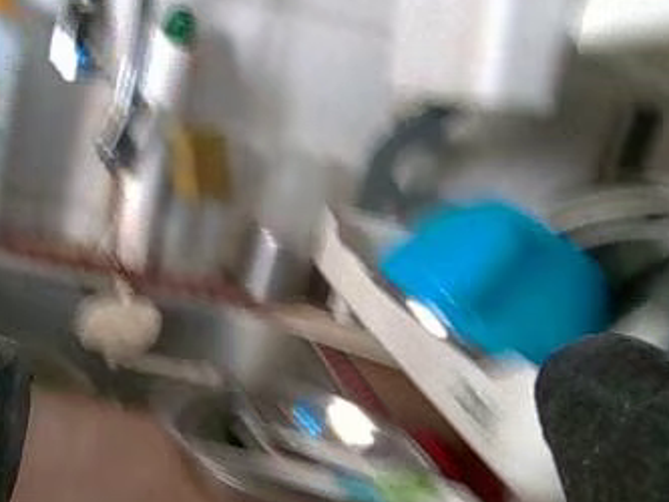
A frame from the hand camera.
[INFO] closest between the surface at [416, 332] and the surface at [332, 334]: the surface at [416, 332]
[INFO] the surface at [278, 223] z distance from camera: 0.792 meters
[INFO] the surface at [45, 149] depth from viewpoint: 0.752 meters
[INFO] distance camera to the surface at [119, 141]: 0.694 meters
